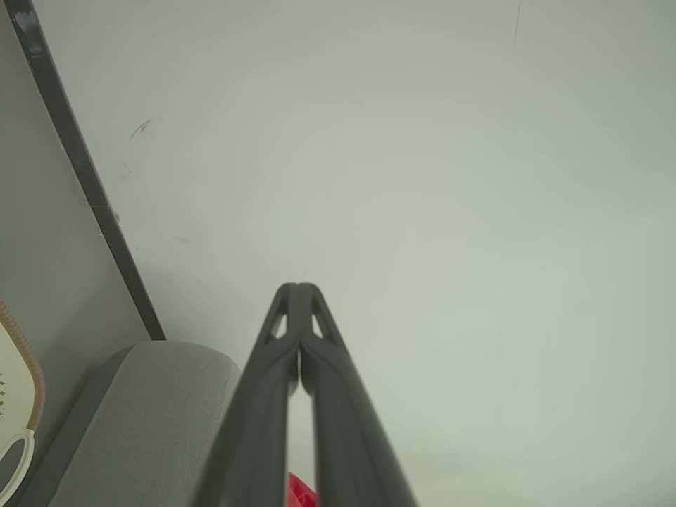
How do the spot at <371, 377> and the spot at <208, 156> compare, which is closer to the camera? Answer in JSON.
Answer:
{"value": "spot at <208, 156>"}
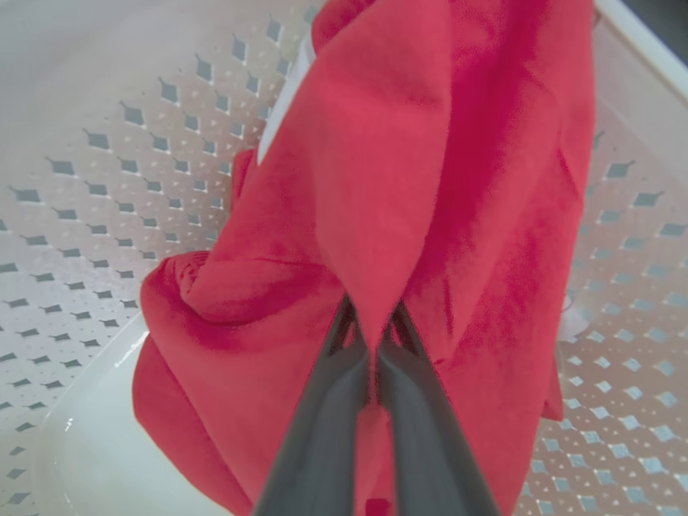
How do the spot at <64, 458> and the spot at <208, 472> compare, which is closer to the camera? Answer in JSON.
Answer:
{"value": "spot at <208, 472>"}
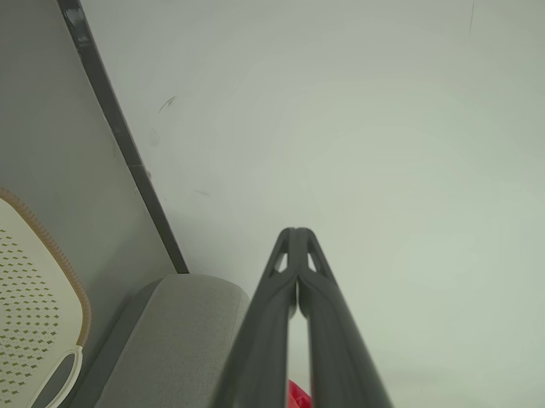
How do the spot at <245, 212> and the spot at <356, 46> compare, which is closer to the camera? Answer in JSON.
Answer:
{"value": "spot at <356, 46>"}
